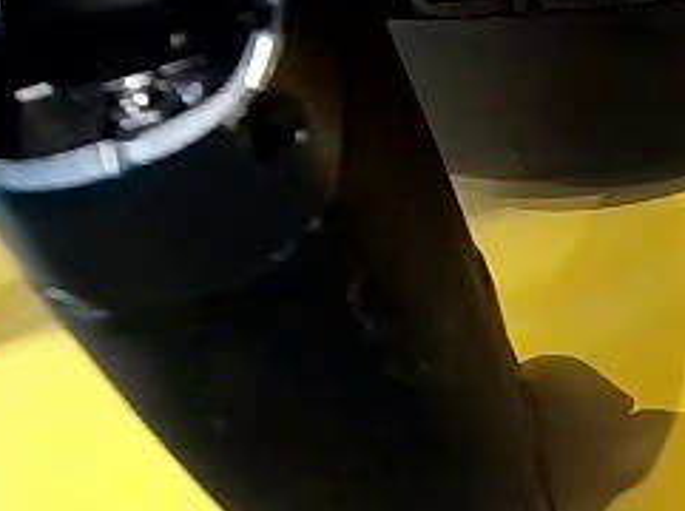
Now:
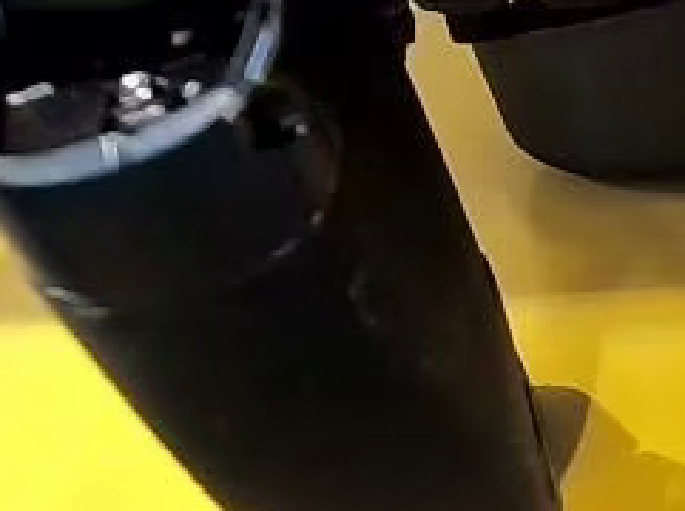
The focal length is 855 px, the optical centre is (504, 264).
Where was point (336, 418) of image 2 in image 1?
on the gripper
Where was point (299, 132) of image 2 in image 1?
on the gripper
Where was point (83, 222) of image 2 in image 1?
on the gripper
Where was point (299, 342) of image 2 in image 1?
on the gripper
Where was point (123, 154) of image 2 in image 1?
on the gripper
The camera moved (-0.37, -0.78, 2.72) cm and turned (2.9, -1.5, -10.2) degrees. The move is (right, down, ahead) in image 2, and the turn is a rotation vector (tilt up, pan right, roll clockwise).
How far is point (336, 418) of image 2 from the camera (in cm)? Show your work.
Same point in image 1: it moves with the camera, so can't triangulate
Depth by eye ≈ 6.8 cm
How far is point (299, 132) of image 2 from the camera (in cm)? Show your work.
Same point in image 1: it moves with the camera, so can't triangulate
Depth by eye ≈ 5.9 cm
